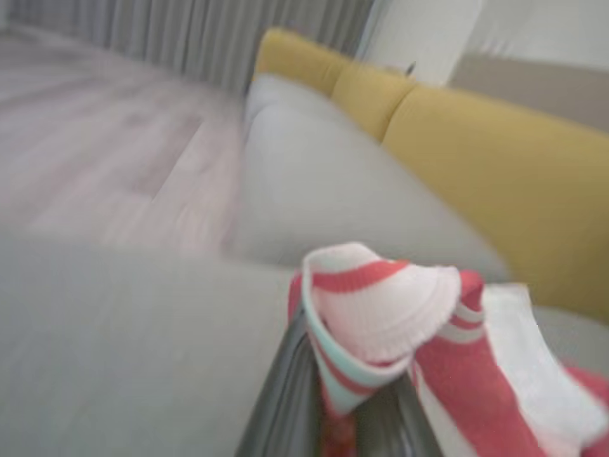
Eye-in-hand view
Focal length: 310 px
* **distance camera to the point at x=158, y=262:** 28.4 cm
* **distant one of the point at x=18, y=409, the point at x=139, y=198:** The point at x=139, y=198
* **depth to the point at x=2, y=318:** 19.3 cm
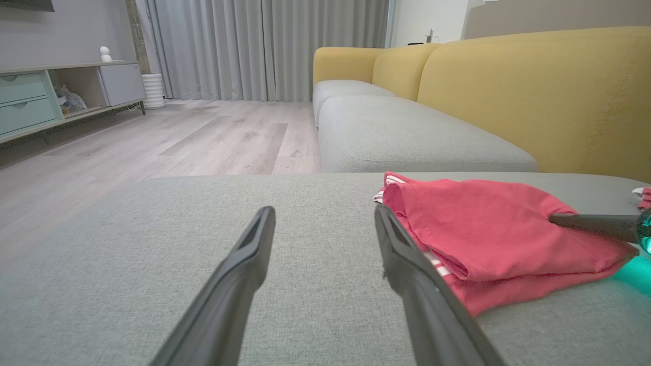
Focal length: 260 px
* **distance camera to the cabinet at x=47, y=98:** 148.2 cm
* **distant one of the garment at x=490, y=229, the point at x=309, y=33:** The point at x=309, y=33
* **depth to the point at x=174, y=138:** 181.2 cm
